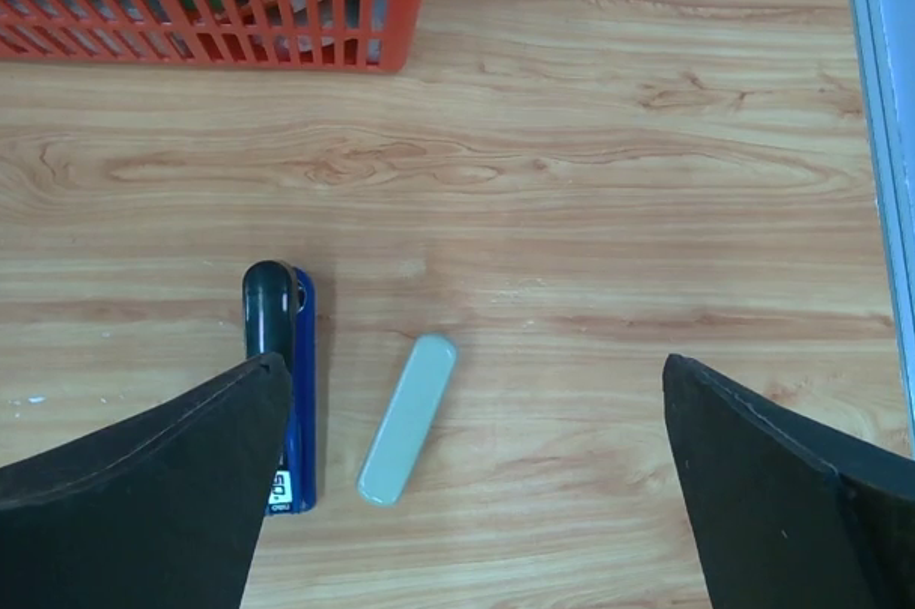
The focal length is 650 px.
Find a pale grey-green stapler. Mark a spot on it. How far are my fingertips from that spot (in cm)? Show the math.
Where the fingertips would meet: at (454, 372), depth ≈ 14.9 cm
Pale grey-green stapler: at (408, 418), depth ≈ 37.1 cm
Forward = object depth − fingertip depth = 37.1 − 14.9 = 22.2 cm
Right of the fingertips ≈ -3.5 cm
Down from the fingertips ≈ 5.4 cm
Total distance = √(forward² + right² + down²) = √(22.2² + (-3.5)² + 5.4²) = 23.1 cm
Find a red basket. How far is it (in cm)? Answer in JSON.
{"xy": [149, 12], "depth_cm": 35.4}
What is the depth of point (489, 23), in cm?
47.3
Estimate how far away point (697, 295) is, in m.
0.455
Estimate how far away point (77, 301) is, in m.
0.402
